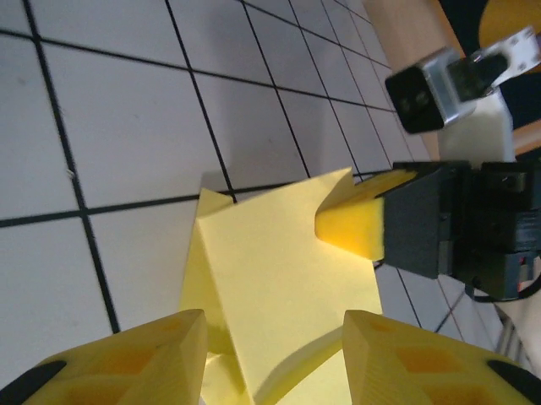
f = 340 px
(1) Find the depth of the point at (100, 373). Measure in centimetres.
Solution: 6.2 centimetres
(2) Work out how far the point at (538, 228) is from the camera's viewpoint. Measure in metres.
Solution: 0.157 metres
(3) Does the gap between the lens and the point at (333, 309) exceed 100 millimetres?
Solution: Yes
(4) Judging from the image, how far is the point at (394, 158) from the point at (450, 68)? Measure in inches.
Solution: 12.5 inches
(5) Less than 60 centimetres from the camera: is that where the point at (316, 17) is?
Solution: Yes
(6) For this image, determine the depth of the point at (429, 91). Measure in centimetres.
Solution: 18.4 centimetres
